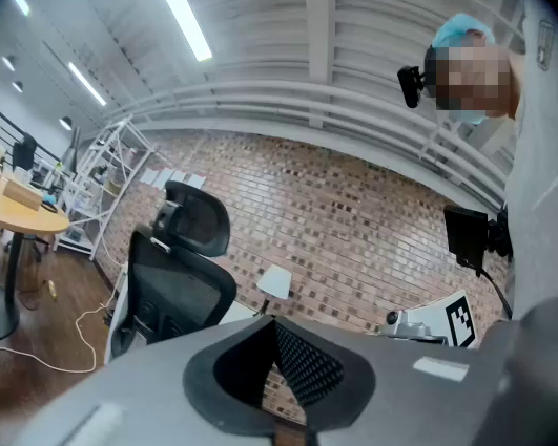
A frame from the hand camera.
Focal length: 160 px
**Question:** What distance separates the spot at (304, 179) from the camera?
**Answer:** 1.37 meters

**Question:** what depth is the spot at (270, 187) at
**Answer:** 1.40 meters

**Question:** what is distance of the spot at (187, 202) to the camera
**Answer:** 0.46 meters

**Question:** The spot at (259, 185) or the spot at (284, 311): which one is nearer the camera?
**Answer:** the spot at (284, 311)

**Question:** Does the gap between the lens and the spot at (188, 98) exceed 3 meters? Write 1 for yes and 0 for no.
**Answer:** 0

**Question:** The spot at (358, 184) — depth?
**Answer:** 1.27 meters

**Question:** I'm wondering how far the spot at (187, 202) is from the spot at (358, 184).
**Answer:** 1.29 meters

